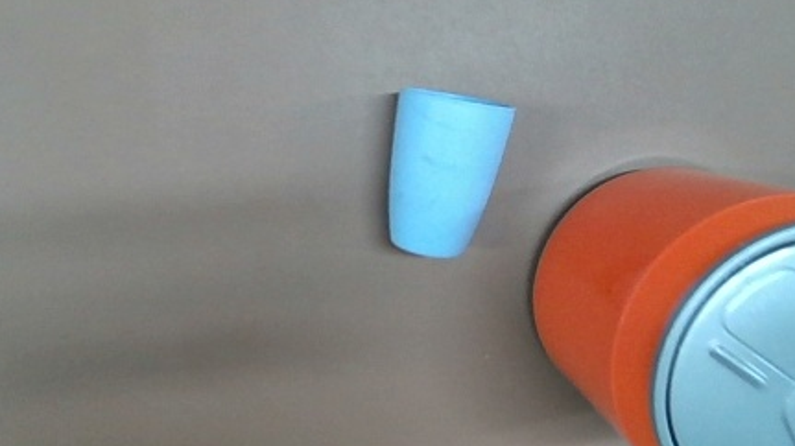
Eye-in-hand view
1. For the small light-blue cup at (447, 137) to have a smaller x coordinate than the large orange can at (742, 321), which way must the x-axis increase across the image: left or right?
Right.
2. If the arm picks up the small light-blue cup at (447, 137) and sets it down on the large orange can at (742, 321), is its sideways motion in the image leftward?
No.
